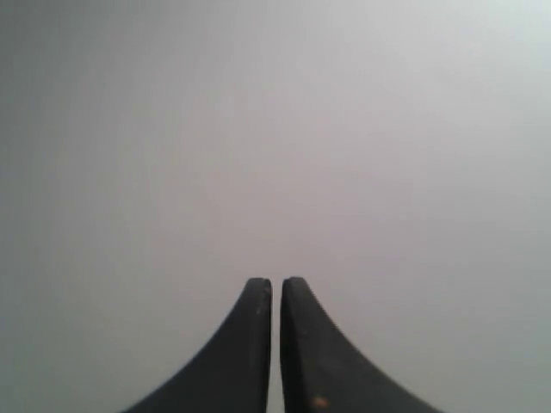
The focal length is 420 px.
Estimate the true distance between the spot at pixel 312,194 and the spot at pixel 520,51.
26.4cm.
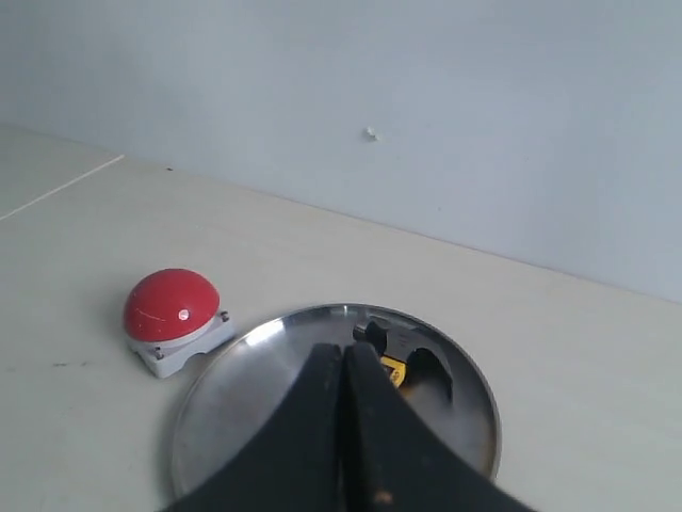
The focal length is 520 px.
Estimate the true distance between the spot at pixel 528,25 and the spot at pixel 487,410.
32.7cm.
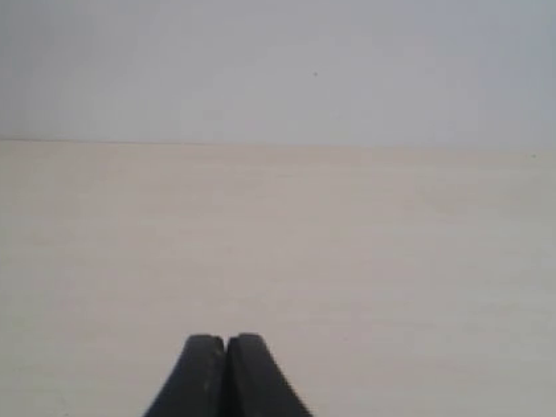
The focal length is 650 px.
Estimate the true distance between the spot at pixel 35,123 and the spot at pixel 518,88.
49.7cm.
